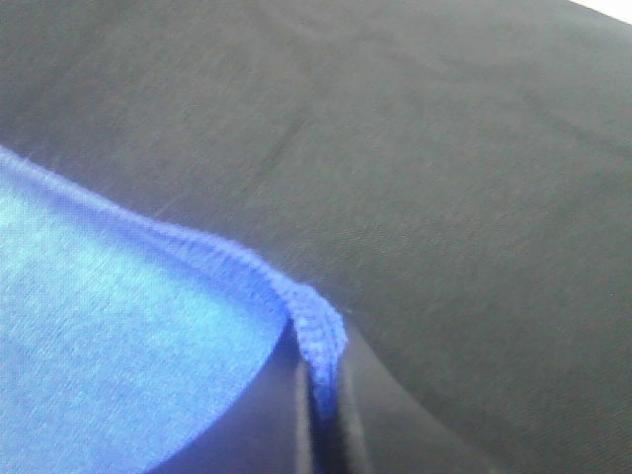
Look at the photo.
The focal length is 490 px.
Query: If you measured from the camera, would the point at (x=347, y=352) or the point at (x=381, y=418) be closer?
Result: the point at (x=381, y=418)
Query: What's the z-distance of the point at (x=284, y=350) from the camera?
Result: about 9.8 centimetres
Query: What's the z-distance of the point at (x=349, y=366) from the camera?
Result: about 9.0 centimetres
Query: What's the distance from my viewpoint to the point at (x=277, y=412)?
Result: about 7.6 centimetres
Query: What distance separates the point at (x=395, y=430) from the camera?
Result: about 7.1 centimetres
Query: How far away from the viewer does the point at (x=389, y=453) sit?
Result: about 6.4 centimetres
